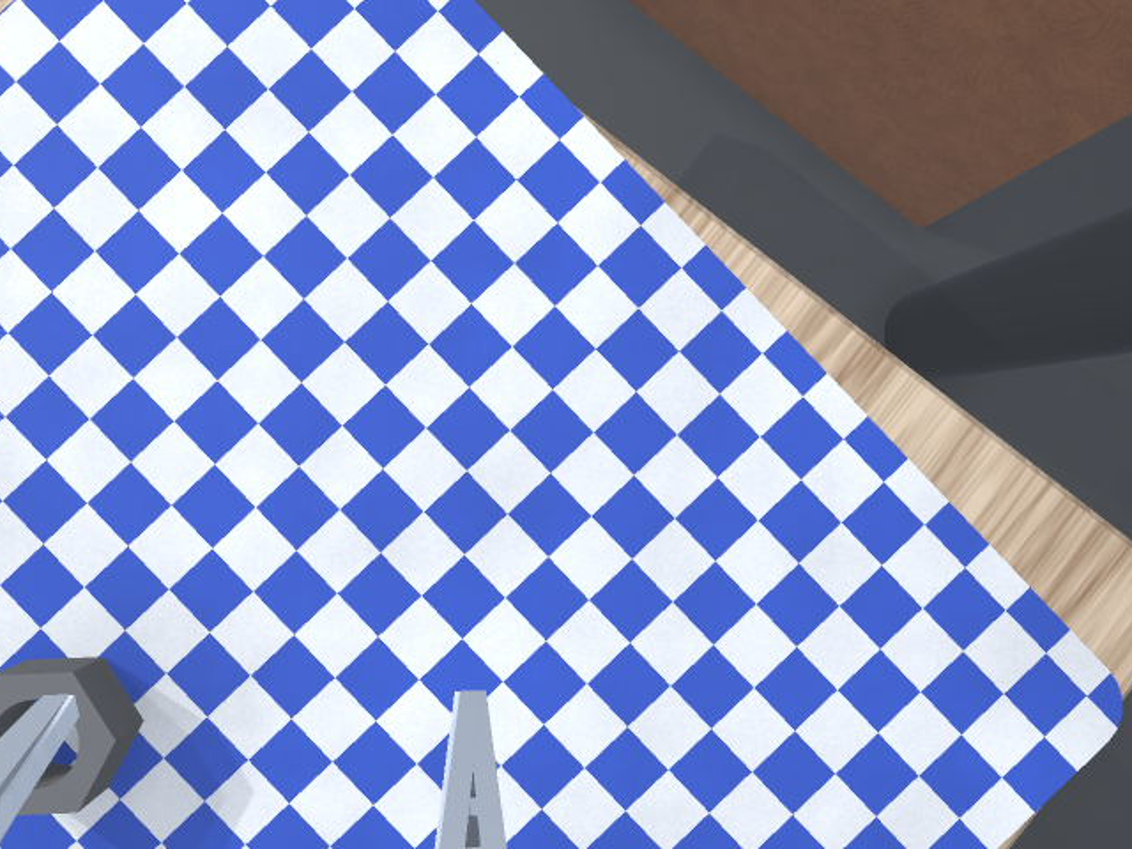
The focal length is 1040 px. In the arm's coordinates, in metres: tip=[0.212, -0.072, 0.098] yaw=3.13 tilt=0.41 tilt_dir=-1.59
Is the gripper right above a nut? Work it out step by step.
Nut: pixel (96, 727)
Where the gripper would land: (355, 618)
Error right in the image ≈ -0.057 m
Error up in the image ≈ -0.022 m
Image right, in the arm's axes = (cos(yaw), sin(yaw)) = (cos(3.13), sin(3.13)) = (-1.000, 0.012)
Image up, in the arm's axes = (-sin(yaw), cos(yaw)) = (-0.012, -1.000)
Move = error right × image right + error up × image up = -0.057 × (-1.000, 0.012) + (-0.022) × (-0.012, -1.000) = (0.057, 0.021) m
Goal = tip + move = (0.212, -0.072) + (0.057, 0.021) = (0.269, -0.051) m
Distance to move = √(0.057² + 0.021²) = 0.061 m
Lined up (within 0.02 m)? 0.061 ≥ 0.02, so no
